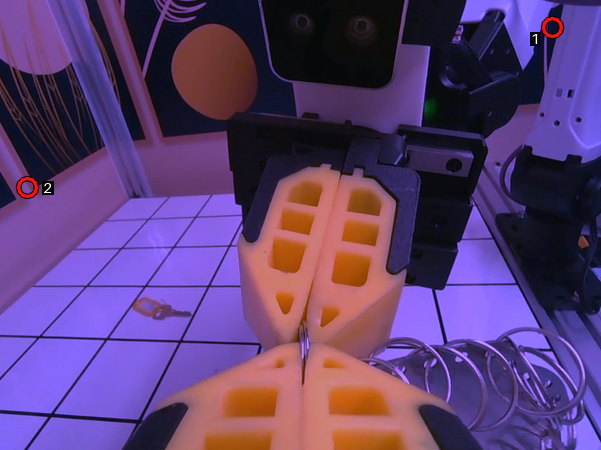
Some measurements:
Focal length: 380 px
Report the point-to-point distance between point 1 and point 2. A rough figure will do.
roughly 90 centimeters
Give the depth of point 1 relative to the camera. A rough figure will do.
roughly 59 centimeters
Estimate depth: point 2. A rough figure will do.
roughly 62 centimeters
